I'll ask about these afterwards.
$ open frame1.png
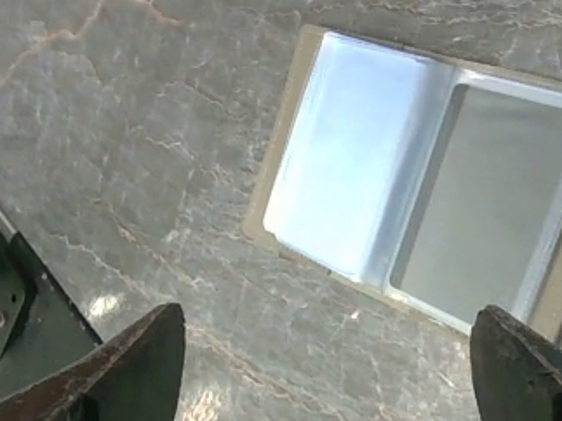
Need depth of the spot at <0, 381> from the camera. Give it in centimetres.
47.6 cm.
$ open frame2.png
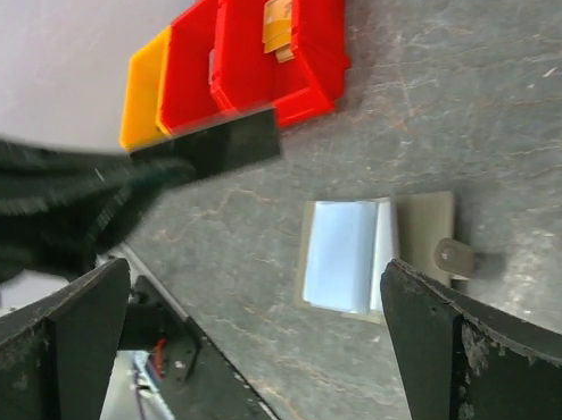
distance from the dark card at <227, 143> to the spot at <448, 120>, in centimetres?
19.2 cm.
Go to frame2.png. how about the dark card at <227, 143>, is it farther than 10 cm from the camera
Yes.
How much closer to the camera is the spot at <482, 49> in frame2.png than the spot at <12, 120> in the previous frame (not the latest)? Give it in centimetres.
15.2 cm.
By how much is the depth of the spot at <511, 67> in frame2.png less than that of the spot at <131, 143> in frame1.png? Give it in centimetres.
8.0 cm.
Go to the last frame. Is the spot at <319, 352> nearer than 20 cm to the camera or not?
No.
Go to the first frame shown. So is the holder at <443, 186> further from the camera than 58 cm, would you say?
No.
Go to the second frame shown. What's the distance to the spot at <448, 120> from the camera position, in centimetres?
35.6 cm.
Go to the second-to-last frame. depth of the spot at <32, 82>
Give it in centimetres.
48.5 cm.
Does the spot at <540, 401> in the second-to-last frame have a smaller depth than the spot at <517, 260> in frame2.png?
Yes.
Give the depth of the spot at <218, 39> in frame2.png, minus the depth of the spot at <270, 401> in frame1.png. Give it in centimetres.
15.8 cm.
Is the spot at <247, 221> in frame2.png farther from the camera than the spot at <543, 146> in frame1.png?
Yes.
